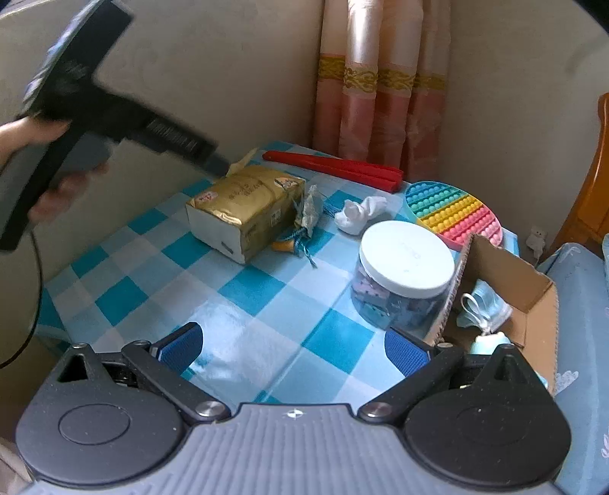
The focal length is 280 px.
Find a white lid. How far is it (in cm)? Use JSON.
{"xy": [405, 263], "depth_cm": 25.1}
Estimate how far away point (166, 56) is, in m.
0.30
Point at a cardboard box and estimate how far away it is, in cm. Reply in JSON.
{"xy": [506, 274], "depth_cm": 27.8}
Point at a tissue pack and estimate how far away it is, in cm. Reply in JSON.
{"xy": [244, 206], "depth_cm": 32.0}
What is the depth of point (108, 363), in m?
0.07
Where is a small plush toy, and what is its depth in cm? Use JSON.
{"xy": [491, 341], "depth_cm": 21.7}
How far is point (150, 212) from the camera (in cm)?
41.5
